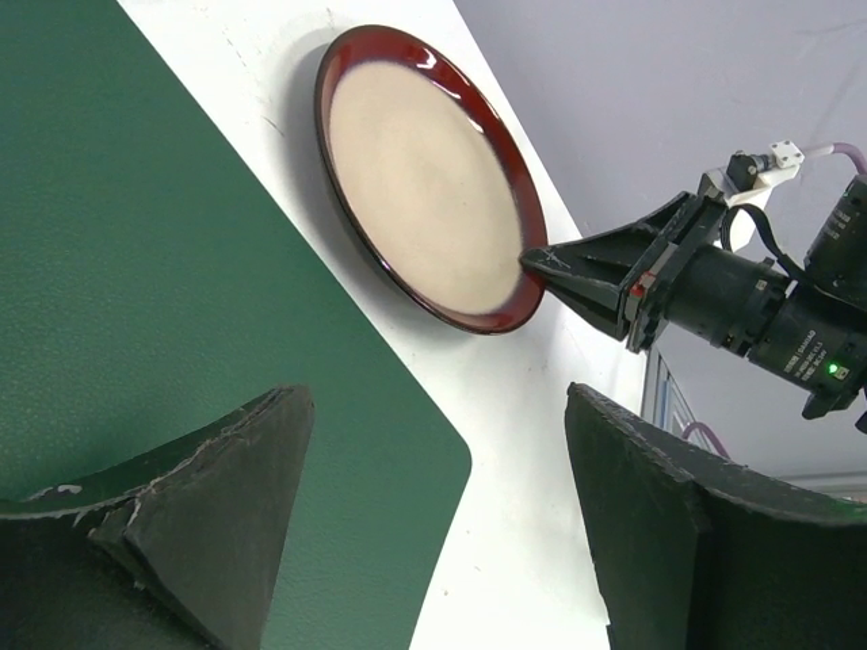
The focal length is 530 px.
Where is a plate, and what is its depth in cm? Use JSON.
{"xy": [428, 175], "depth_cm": 34.6}
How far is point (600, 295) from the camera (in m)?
0.342
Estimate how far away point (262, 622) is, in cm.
11.3
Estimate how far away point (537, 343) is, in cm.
41.9
